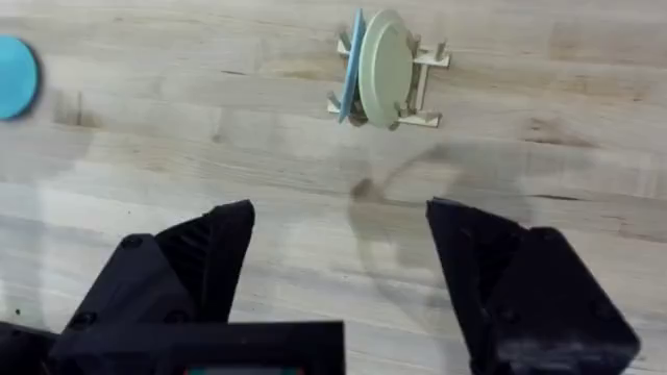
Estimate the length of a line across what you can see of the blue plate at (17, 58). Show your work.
Real span: about 10.1 cm
Edges: (18, 41), (18, 115)
Span in the image = 115 - 41 = 74 px
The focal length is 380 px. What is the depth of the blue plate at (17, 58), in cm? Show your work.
Distance from the camera = focal length * real span / span in the image = 380 * 10.1 / 74 = 51.9 cm
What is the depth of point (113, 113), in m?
0.504
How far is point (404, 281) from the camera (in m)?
0.448
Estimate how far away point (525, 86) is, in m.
0.422
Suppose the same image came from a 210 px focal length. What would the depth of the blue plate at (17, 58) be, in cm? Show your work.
Distance from the camera = focal length * real span / span in the image = 210 * 10.1 / 74 = 28.7 cm
